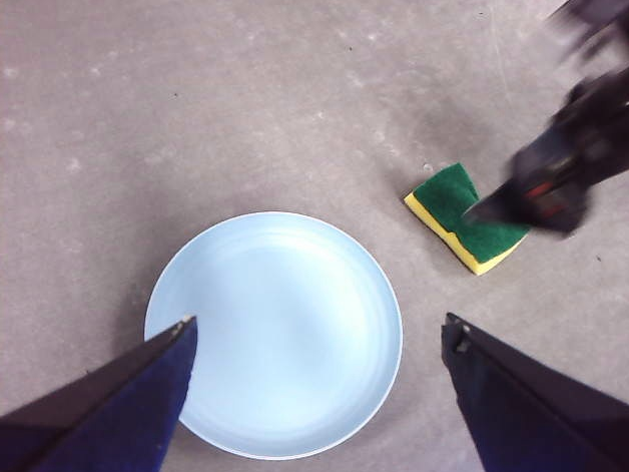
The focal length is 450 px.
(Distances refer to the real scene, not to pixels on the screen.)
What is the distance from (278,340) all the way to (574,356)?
0.877 ft

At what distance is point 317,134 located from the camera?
0.50 meters

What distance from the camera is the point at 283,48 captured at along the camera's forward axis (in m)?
0.56

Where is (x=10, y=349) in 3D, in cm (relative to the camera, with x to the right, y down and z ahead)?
(-22.9, 8.6, 34.7)

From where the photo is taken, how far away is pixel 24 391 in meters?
0.33

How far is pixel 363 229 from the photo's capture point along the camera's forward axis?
446mm

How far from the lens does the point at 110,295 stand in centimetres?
37.8

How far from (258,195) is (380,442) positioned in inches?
9.65

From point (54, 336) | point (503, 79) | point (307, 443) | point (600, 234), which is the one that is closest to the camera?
point (307, 443)

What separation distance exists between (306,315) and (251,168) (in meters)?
0.17

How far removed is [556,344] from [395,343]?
0.16 meters

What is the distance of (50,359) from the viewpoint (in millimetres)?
347

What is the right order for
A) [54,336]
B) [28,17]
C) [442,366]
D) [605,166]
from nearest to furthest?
[442,366], [605,166], [54,336], [28,17]

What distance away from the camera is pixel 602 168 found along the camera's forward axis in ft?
0.94

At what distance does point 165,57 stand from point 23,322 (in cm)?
32.2

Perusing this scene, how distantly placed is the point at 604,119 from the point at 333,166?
257 mm

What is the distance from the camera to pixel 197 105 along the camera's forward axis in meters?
0.49

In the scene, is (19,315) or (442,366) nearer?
(442,366)

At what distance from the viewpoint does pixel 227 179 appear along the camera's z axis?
45.2 centimetres

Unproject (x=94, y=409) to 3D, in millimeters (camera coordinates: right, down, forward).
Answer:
(-32, 25, 67)

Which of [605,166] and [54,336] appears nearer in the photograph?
[605,166]

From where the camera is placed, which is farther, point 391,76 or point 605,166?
point 391,76

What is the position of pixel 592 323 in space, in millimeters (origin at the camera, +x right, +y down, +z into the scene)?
(263, 83, 429)
